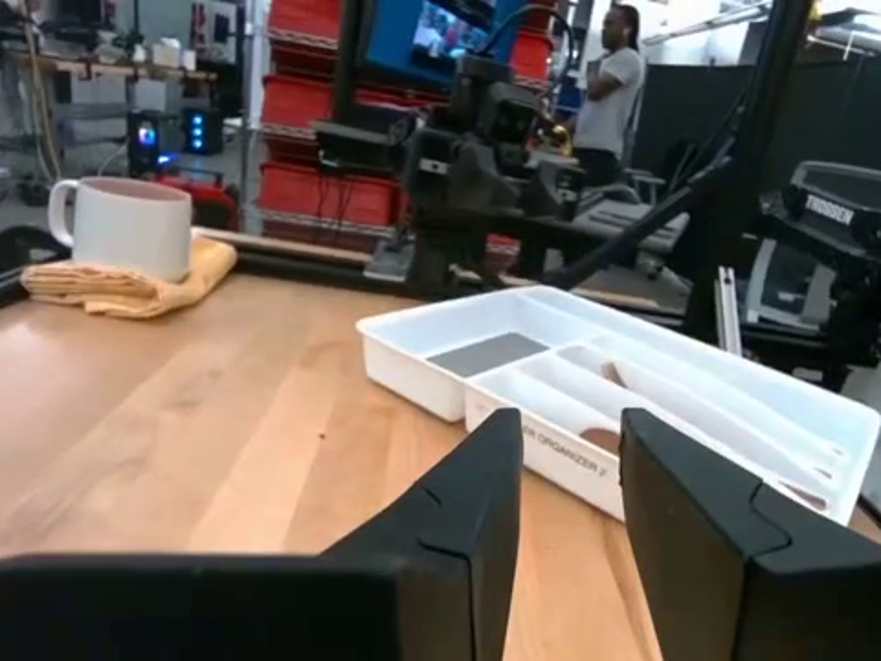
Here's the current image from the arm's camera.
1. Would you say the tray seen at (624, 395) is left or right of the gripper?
It's right for the tray seen at (624, 395).
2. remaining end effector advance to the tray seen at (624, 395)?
358 millimetres.
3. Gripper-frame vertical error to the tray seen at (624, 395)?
Move 163 millimetres down.
